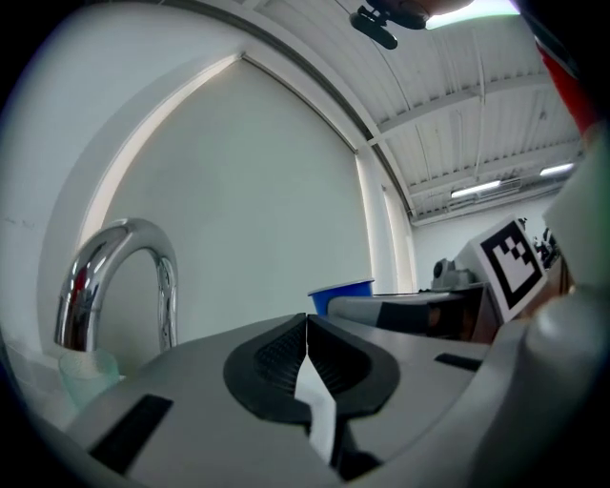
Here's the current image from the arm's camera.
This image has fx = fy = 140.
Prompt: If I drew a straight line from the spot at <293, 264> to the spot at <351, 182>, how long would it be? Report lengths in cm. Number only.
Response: 104.1

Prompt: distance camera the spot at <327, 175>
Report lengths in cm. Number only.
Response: 94.0

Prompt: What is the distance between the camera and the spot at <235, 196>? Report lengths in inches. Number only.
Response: 17.8

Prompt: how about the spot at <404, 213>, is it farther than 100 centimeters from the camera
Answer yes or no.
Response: yes

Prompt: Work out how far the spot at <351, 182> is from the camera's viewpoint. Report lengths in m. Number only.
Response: 1.239

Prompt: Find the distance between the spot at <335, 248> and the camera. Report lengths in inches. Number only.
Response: 32.7

